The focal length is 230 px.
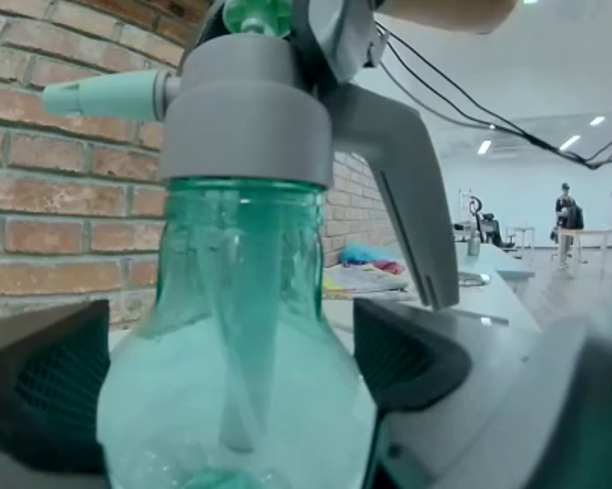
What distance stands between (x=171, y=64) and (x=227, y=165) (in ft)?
1.415

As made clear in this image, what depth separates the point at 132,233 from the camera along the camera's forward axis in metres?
0.289

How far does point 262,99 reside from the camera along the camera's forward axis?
0.055 metres

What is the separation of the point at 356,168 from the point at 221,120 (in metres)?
1.123

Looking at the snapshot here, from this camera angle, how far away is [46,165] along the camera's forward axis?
0.161 metres

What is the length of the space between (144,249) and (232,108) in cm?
35.2

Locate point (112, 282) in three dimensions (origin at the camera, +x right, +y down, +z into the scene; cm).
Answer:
(-28.2, 7.3, 27.2)

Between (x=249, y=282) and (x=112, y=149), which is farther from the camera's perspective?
(x=112, y=149)

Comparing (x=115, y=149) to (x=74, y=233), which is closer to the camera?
(x=74, y=233)

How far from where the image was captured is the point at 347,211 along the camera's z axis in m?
1.021

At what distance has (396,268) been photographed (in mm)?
848

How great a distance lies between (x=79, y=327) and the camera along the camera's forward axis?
0.051 metres

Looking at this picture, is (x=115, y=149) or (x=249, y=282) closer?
(x=249, y=282)

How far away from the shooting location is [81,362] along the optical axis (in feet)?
0.169

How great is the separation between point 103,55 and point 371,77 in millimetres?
994

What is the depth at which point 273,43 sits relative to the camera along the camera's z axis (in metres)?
0.069

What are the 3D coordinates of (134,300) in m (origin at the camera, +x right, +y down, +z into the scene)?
(-0.266, 0.105, 0.306)
